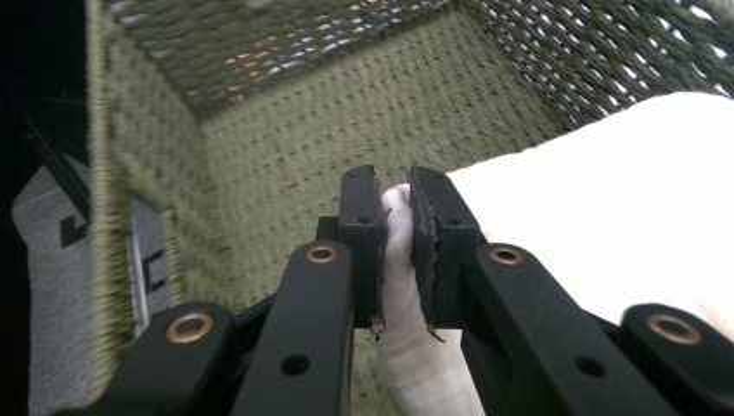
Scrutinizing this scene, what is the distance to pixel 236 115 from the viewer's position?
0.322 metres

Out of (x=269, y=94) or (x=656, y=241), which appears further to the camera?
(x=269, y=94)

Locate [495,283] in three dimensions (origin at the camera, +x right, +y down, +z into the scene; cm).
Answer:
(2.3, 1.4, 6.8)

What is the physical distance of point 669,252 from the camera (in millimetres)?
99

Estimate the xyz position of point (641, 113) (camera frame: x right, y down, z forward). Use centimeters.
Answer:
(8.6, -3.0, 11.6)

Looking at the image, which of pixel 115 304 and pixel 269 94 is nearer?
pixel 115 304

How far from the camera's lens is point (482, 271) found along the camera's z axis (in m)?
0.072

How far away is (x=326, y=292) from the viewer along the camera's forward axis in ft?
0.219

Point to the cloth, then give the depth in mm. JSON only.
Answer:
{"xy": [606, 200], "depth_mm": 105}

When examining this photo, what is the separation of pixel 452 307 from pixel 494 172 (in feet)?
0.182

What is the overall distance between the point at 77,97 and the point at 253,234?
1081mm

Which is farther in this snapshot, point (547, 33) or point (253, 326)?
point (547, 33)

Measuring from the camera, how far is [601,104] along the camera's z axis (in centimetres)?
21.5

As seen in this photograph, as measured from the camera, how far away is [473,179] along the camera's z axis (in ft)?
0.412

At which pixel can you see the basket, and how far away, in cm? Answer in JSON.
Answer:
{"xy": [286, 137], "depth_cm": 30.1}

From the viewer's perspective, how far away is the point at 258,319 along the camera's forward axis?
0.239ft

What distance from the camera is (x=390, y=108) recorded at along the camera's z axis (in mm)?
294

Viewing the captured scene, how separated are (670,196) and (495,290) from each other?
8.8 cm

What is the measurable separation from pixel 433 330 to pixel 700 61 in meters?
0.164
